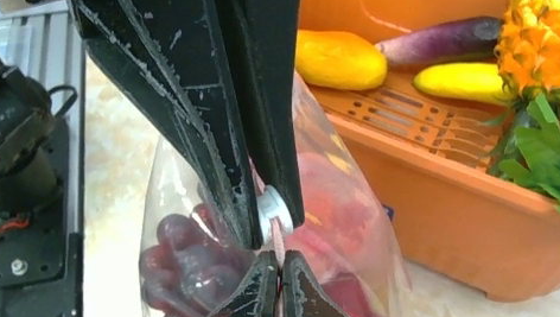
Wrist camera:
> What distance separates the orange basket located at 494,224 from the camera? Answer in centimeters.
Somewhere near 33.7 cm.
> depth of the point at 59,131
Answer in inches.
About 22.1 in from the camera.
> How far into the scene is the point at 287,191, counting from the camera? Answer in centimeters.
It's about 13.9 cm away.
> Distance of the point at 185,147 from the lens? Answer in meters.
The point at 185,147 sits about 0.146 m away.
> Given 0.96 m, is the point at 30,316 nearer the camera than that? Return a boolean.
True
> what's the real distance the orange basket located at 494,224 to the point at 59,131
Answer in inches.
Around 17.6 in.
